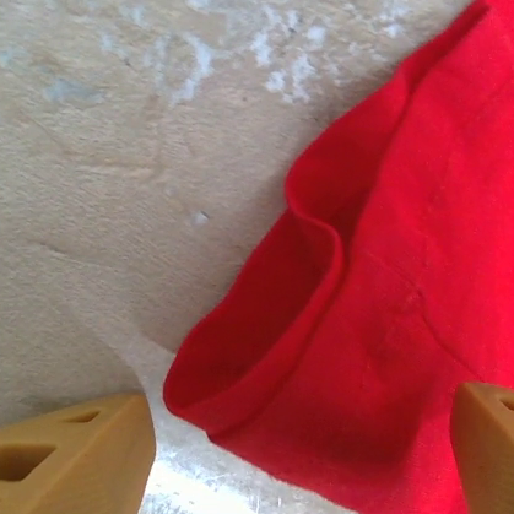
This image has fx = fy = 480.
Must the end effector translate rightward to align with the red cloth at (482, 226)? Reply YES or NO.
YES

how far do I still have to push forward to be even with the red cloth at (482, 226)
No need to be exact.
4 centimetres

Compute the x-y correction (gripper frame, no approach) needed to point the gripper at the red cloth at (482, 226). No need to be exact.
5 centimetres right; 2 centimetres up

